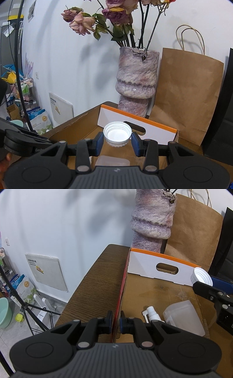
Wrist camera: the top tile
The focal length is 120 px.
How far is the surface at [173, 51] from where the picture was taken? Roughly 0.309m from the viewpoint.
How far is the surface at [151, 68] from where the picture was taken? Roughly 0.313m from the viewpoint.
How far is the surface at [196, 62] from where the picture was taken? Roughly 0.264m from the viewpoint.
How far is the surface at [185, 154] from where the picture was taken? Roughly 0.066m from the viewpoint.
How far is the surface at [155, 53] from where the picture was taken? Roughly 0.303m from the viewpoint.
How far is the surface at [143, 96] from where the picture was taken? Roughly 0.332m from the viewpoint.
